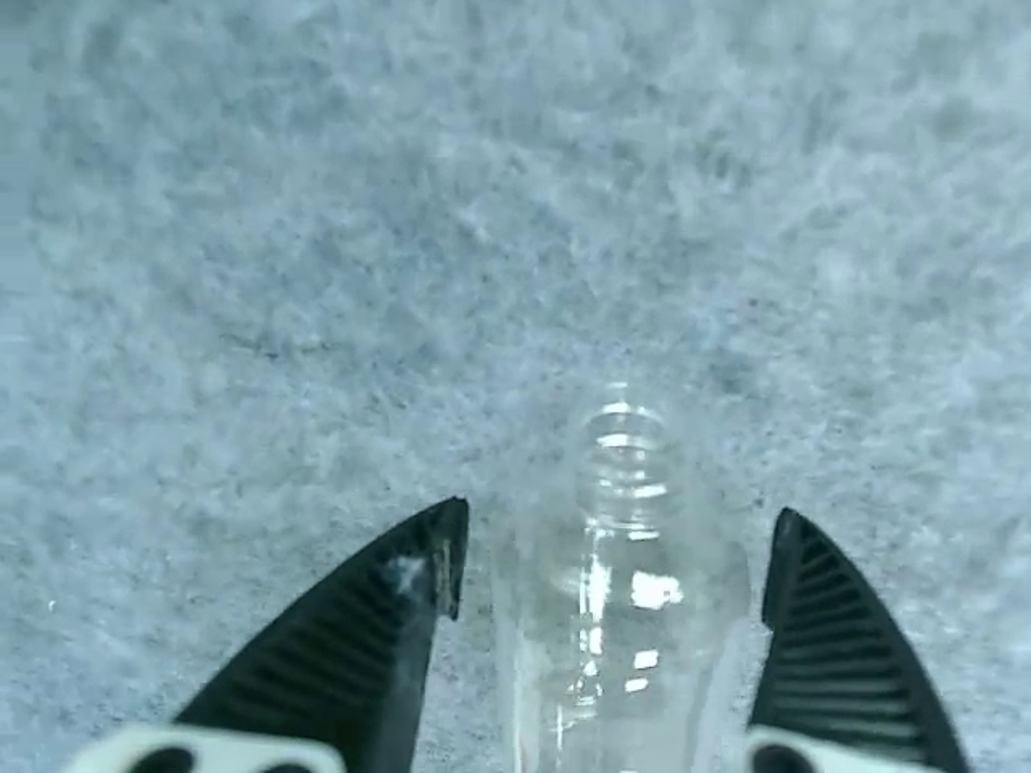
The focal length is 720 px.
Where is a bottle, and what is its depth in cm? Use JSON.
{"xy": [621, 583], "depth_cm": 13.9}
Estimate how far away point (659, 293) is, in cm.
11.1
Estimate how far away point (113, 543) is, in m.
0.17
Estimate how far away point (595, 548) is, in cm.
13.6
